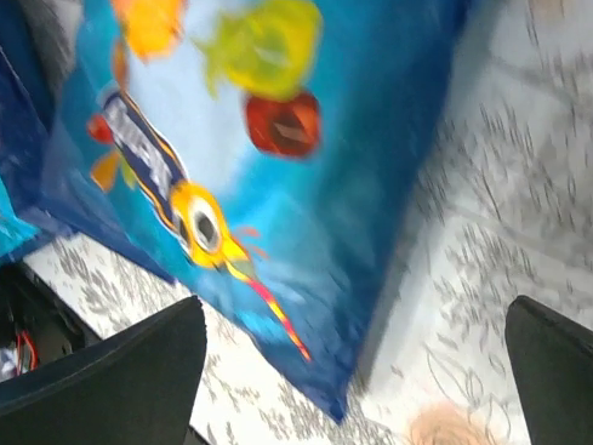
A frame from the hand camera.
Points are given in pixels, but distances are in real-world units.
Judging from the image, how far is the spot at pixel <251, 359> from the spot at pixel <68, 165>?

I'd say 0.129m.

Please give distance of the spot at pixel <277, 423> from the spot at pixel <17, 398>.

Around 0.196m.

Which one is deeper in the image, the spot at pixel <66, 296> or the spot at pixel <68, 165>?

It's the spot at pixel <66, 296>.

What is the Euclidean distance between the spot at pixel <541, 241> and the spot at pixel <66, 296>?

It's about 0.340m.

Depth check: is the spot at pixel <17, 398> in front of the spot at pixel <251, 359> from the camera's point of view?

Yes

